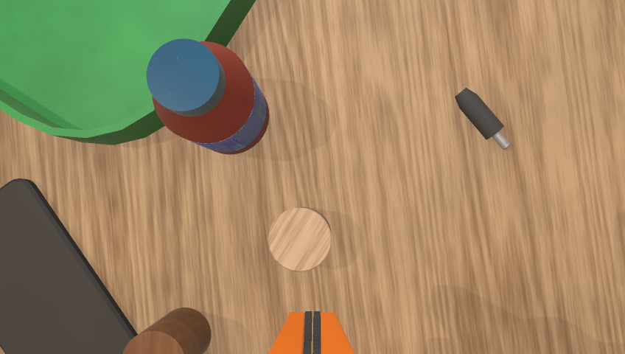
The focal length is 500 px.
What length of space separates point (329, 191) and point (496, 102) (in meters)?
0.112

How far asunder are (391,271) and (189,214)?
0.125 metres

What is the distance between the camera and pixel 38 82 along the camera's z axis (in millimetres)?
301

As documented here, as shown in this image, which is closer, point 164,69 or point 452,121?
point 164,69

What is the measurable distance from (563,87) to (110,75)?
0.889 feet

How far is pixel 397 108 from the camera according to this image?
0.296m

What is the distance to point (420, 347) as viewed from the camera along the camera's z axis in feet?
0.949

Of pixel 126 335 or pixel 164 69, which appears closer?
pixel 164 69

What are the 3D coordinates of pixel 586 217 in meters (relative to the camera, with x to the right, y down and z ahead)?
(0.160, 0.023, 0.289)

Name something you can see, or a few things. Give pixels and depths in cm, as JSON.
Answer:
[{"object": "bottle", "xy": [207, 96], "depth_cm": 20.1}, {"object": "plug", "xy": [481, 116], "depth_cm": 28.2}, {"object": "cylinder", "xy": [300, 239], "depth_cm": 25.8}, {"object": "phone", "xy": [50, 284], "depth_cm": 29.0}]

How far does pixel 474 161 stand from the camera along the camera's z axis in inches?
11.54

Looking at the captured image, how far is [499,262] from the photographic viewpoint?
0.951 feet

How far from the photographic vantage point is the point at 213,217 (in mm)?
297

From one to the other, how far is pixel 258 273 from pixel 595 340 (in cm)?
19.9

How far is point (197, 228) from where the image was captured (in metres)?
0.297

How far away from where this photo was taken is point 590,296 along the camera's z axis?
287mm

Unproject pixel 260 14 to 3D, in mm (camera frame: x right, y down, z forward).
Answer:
(-32, -99, 302)

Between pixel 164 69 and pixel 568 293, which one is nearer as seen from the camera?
pixel 164 69
